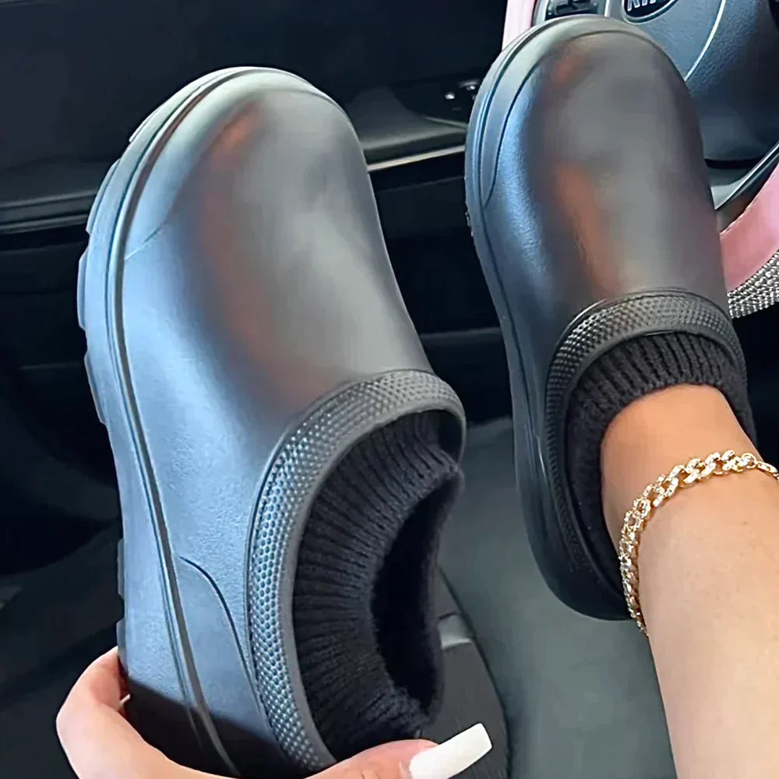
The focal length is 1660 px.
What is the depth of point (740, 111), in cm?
72.8
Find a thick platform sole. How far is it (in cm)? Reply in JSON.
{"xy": [530, 473], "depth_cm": 70.2}
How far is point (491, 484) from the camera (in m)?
0.761
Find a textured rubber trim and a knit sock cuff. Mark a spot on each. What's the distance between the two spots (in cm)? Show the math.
Textured rubber trim: pixel (287, 523), depth ≈ 56.6 cm
Knit sock cuff: pixel (375, 587), depth ≈ 61.5 cm
Gap across the image ≈ 4.0 cm
Depth gap = 61.5 − 56.6 = 4.9 cm
Straight-line distance = √(gap across the image² + depth gap²) = √(4.0² + 4.9²) = 6.3 cm
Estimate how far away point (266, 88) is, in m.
0.628
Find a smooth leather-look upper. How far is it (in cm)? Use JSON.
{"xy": [587, 250], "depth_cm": 69.3}
